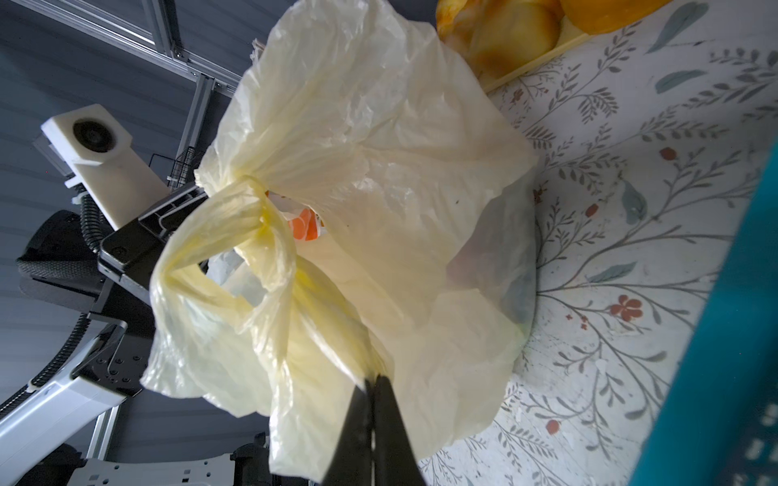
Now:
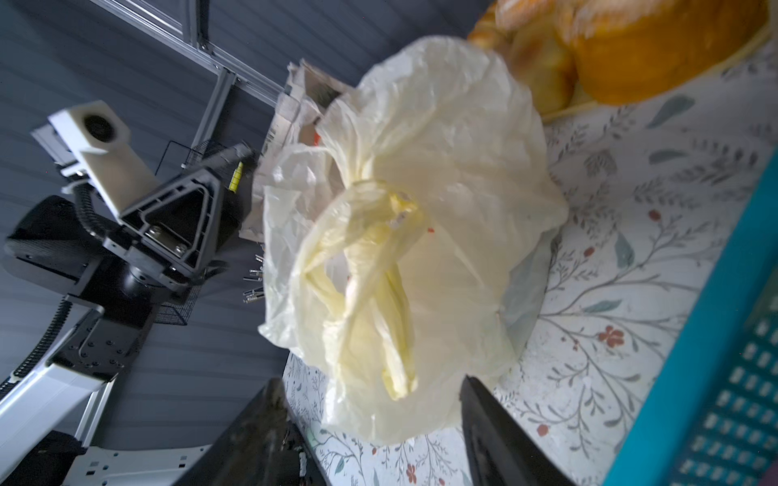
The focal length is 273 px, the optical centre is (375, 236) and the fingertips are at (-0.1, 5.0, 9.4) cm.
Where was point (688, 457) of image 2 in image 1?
[736, 472]
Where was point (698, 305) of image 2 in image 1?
[731, 258]
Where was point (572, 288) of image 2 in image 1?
[575, 255]
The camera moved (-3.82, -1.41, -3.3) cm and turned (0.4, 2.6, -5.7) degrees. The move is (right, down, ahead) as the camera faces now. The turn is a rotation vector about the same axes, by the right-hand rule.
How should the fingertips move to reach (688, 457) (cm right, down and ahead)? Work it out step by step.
Match in image 1: (736, 472)
Lens distortion: small, but non-square pixels can throw off triangulation
Depth by eye ~ 11.1 cm
Right of the camera ~ 12.8 cm
Down from the camera ~ 8.4 cm
Offset = (right, down, depth) - fingertips = (12.8, 8.4, 11.1) - (-0.1, 5.0, 9.4) = (12.9, 3.4, 1.7) cm
Between the fingers? no
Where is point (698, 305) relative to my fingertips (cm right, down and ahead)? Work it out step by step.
Match in image 1: (731, 258)
Lens distortion: small, but non-square pixels can throw off triangulation
Depth by eye ~ 11.6 cm
Right of the camera ~ 13.8 cm
Down from the camera ~ 2.7 cm
Offset = (right, down, depth) - fingertips = (13.8, 2.7, 11.6) - (-0.1, 5.0, 9.4) = (13.9, -2.3, 2.2) cm
Between the fingers? no
